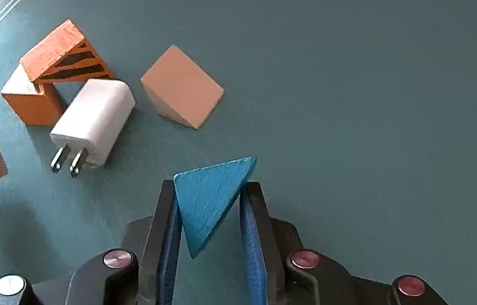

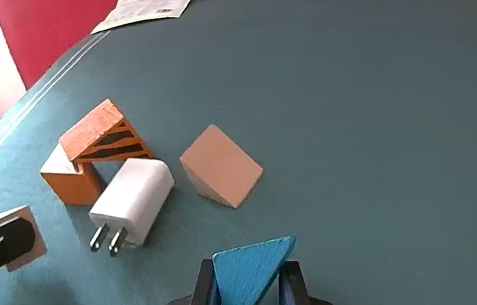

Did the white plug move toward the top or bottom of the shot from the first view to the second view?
Bottom
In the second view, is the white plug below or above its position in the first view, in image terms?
Below
